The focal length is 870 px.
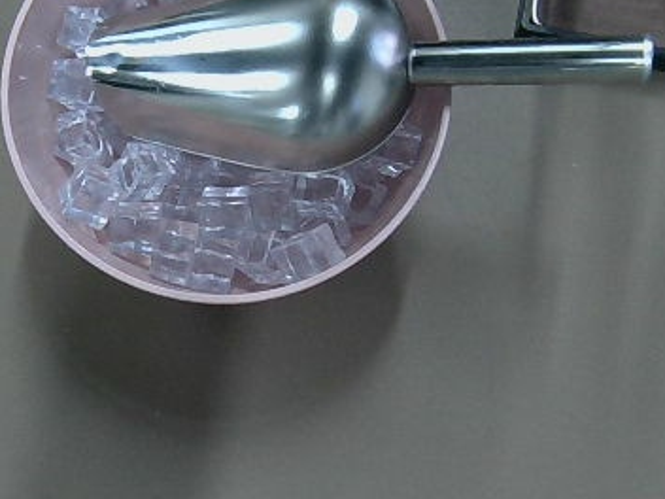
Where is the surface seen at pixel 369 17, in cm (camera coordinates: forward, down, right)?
(37.4, -9.6, 1.5)

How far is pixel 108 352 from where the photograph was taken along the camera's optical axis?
17.53 inches

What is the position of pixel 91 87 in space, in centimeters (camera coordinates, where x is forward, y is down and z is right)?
(41.8, -7.8, -11.6)

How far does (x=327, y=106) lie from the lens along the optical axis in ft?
1.228

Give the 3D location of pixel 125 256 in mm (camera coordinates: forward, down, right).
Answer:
(411, 3, -99)

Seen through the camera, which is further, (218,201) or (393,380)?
(393,380)

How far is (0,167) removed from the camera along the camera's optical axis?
0.468 metres

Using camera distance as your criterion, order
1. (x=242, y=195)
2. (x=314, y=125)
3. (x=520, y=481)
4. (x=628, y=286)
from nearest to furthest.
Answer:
(x=314, y=125)
(x=242, y=195)
(x=520, y=481)
(x=628, y=286)

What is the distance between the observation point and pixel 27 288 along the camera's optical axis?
0.451 metres

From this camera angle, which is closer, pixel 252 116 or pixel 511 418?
pixel 252 116

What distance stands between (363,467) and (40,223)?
21.5cm

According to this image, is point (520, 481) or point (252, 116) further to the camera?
point (520, 481)

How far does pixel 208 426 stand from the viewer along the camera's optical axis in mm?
439

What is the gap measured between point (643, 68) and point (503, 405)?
179 mm

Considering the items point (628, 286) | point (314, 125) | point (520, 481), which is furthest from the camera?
point (628, 286)

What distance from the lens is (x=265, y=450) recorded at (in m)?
0.438

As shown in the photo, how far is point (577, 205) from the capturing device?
48.3cm

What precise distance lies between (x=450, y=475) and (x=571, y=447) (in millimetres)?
63

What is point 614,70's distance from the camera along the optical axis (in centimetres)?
36.1

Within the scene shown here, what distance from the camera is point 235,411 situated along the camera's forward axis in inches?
17.40

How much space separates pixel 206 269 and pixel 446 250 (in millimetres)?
134

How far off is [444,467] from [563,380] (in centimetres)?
7.6

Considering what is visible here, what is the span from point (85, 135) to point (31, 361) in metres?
0.123
